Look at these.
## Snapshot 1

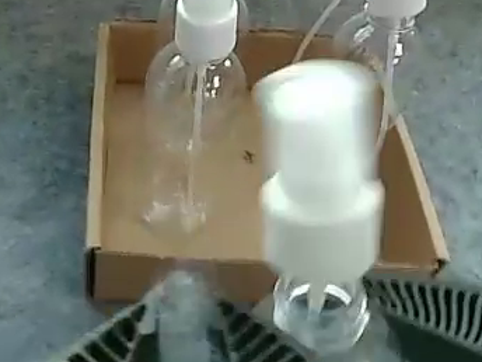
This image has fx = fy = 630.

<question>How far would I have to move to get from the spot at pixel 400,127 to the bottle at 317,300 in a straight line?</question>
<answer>It's about 8.3 in.</answer>
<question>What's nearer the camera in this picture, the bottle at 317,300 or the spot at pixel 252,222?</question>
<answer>Going with the bottle at 317,300.</answer>
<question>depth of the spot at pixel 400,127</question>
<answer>I'd estimate 12.8 in.</answer>
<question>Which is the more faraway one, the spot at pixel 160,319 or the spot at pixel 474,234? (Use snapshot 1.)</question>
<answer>The spot at pixel 474,234, by depth.</answer>
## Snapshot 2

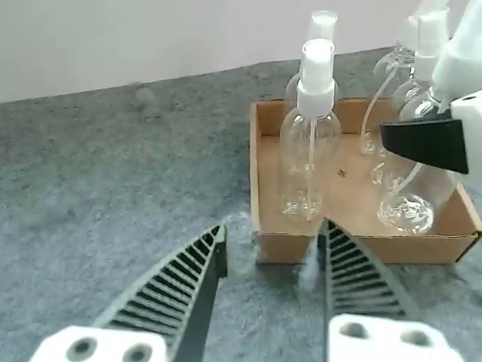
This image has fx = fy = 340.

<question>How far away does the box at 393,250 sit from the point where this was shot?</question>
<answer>The box at 393,250 sits about 9.5 in away.</answer>
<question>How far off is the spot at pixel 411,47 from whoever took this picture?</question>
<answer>I'd estimate 9.6 in.</answer>
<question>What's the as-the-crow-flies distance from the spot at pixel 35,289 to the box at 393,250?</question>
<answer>Somewhere around 10.2 in.</answer>
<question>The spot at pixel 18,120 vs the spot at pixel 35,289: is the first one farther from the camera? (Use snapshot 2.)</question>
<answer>Yes.</answer>
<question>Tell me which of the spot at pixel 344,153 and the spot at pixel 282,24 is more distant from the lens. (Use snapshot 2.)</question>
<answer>That would be the spot at pixel 282,24.</answer>
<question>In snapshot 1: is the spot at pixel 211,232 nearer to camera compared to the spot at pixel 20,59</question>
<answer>Yes.</answer>
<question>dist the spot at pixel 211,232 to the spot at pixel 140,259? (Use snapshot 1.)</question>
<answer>They're about 2.6 in apart.</answer>
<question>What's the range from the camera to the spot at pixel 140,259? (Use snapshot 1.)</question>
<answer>The camera is 9.8 in from the spot at pixel 140,259.</answer>
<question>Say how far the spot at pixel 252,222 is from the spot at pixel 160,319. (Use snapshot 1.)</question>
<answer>Estimated: 7.6 in.</answer>
